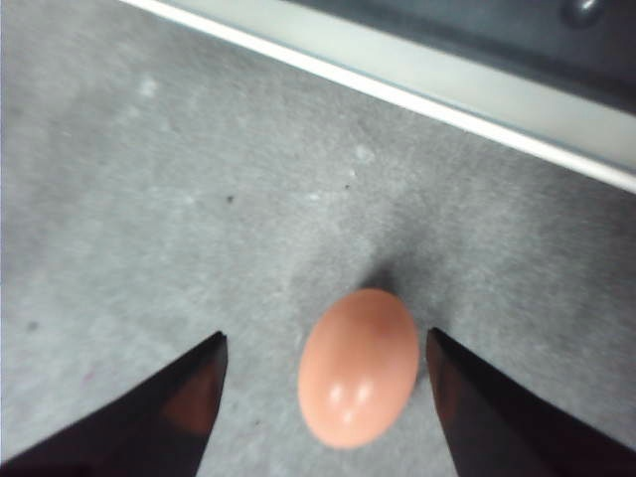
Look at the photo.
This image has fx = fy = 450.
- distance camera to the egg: 15.4 centimetres
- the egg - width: 4.2 centimetres
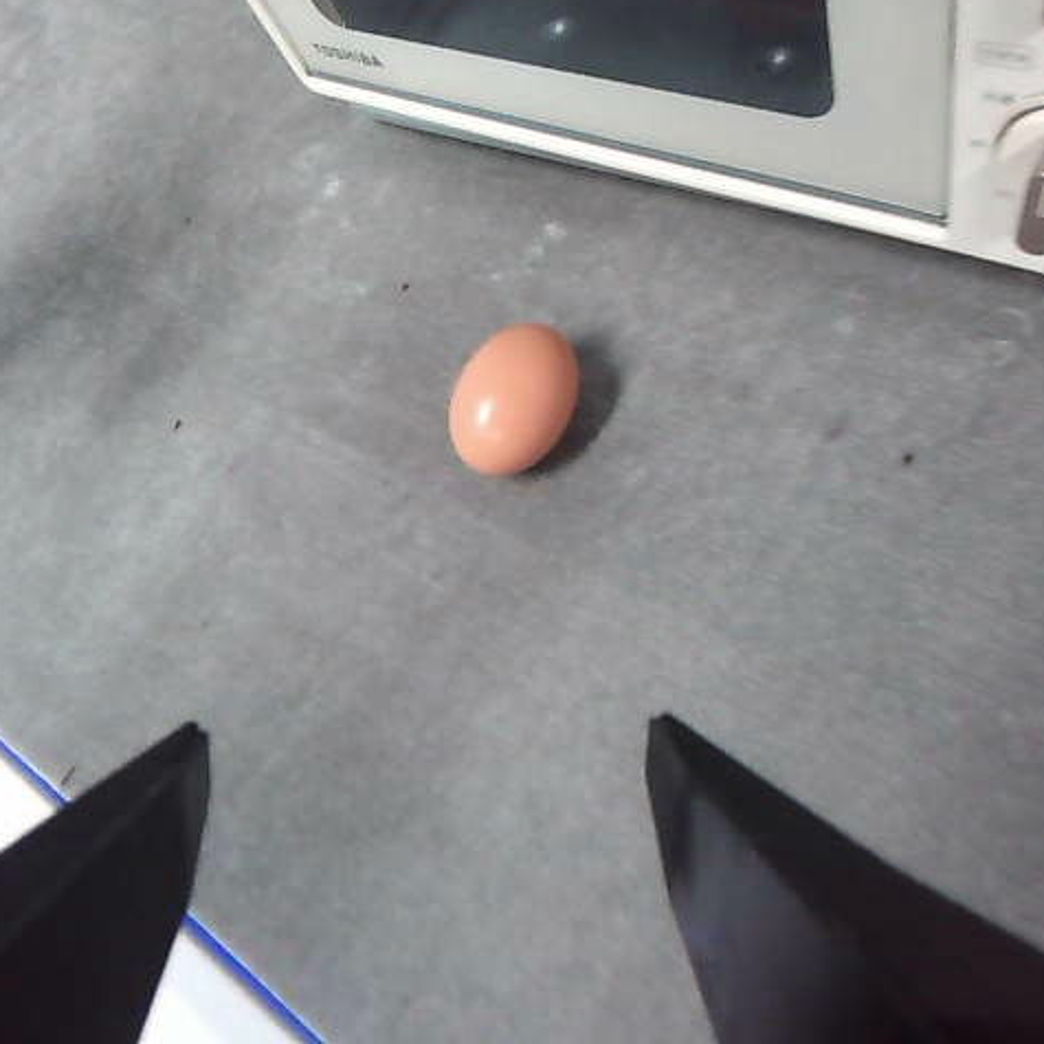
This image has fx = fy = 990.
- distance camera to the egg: 34.2 centimetres
